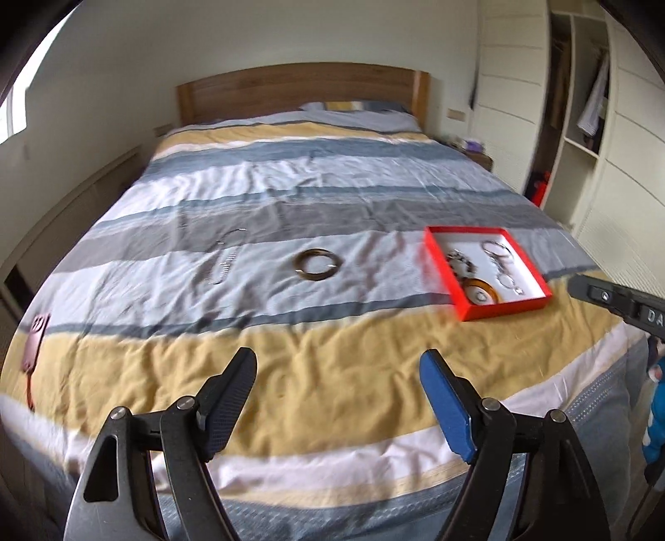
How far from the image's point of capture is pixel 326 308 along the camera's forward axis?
0.368 meters

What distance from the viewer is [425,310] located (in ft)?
1.218

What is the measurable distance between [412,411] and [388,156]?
997 mm

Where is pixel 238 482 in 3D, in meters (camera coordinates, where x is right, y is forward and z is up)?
(-0.100, 0.186, -0.201)

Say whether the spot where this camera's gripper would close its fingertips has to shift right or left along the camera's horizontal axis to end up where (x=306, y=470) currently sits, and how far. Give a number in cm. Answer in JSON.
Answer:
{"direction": "left", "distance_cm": 3.0}

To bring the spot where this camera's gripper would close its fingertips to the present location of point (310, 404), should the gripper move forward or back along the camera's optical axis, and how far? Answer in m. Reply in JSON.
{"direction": "forward", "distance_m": 0.127}

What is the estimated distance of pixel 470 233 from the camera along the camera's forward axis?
490 millimetres

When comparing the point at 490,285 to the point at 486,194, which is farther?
the point at 486,194

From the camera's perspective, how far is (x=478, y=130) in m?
1.658

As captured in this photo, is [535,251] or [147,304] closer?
[147,304]

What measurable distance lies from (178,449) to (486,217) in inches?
29.64

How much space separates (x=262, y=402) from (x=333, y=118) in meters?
1.577

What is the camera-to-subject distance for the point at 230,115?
4.673ft

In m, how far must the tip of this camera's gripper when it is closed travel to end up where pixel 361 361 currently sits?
0.186

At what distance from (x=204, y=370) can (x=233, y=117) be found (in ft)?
6.004

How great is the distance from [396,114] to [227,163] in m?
1.178

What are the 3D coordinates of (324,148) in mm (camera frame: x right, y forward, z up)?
(-61, 1038, 605)

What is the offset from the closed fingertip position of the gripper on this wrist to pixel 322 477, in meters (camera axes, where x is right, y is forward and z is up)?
(-0.014, 0.061, -0.148)

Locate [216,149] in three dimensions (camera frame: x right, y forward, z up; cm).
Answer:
(-62.3, 107.7, 68.7)

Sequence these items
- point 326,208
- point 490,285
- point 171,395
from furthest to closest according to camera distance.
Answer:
1. point 326,208
2. point 490,285
3. point 171,395

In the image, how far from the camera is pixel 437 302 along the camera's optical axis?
383 millimetres

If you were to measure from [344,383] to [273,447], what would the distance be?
10.9 centimetres

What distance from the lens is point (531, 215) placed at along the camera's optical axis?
0.654 metres

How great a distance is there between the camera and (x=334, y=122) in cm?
133.3

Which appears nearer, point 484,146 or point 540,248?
point 540,248

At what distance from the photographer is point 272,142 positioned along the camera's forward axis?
3.638 ft

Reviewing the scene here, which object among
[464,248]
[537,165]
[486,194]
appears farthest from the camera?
[537,165]
